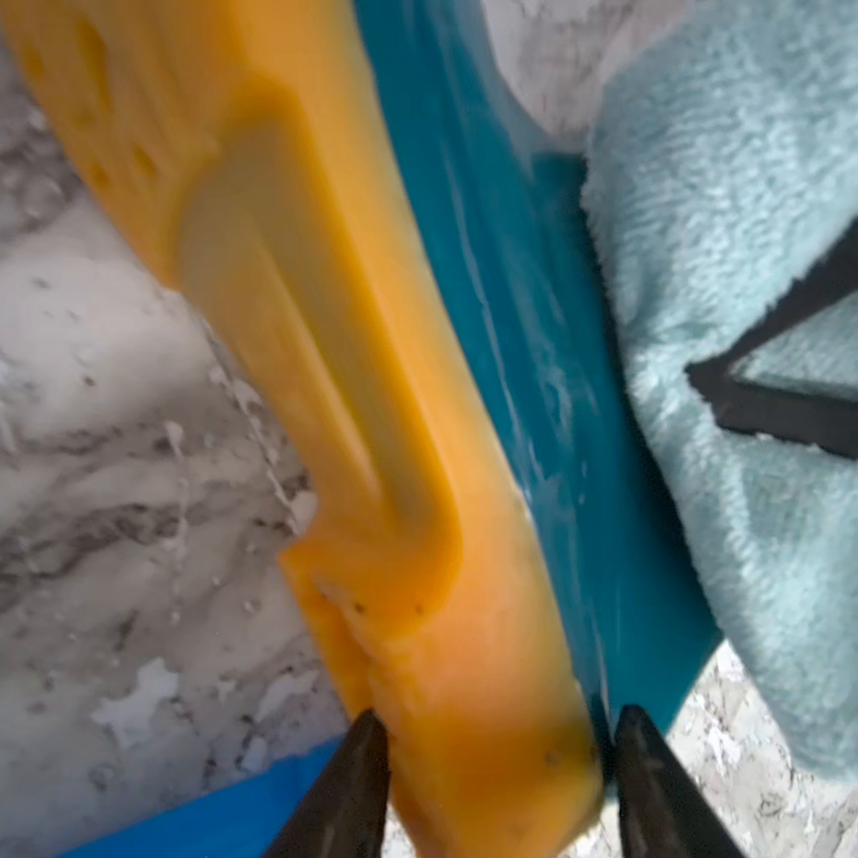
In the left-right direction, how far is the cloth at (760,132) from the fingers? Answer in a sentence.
Relative to the jaws, the side-to-side position of the cloth is 47 millimeters to the right.
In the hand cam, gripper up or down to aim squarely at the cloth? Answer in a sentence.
In the gripper's camera frame, the direction toward the cloth is up.
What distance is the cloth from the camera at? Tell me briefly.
From the lens, the cloth is about 85 millimeters away.
